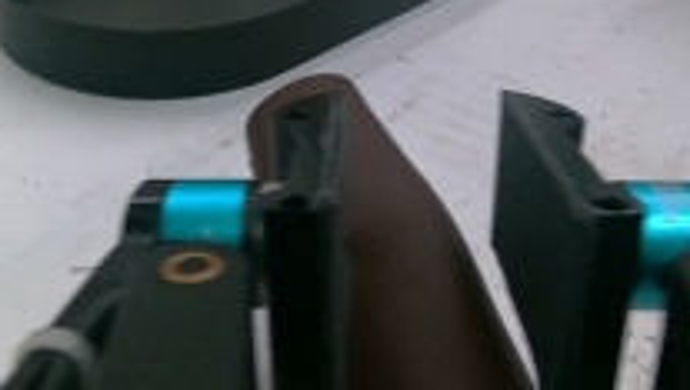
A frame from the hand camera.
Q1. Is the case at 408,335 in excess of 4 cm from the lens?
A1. yes

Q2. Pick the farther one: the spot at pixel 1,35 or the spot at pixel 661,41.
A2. spot at pixel 661,41

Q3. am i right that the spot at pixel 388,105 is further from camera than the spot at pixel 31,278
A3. yes

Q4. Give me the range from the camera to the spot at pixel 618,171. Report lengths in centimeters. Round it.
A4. 27

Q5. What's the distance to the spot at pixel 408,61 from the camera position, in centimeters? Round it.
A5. 31

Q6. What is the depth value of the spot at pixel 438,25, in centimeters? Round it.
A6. 34

